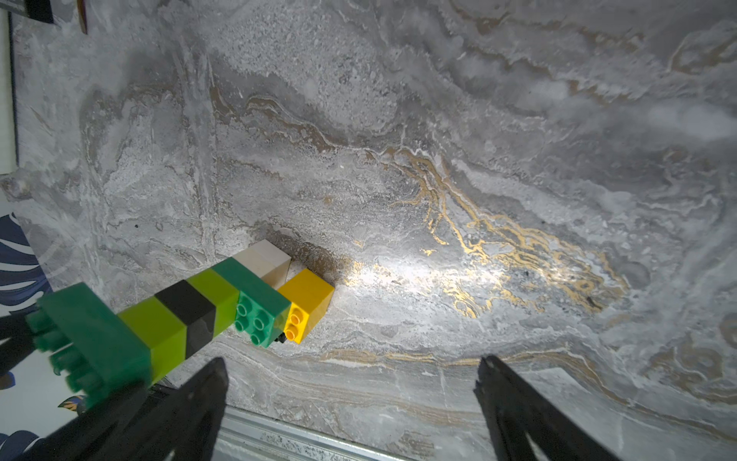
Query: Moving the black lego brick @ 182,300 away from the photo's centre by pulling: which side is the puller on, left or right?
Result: Left
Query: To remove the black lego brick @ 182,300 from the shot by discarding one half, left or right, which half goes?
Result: Left
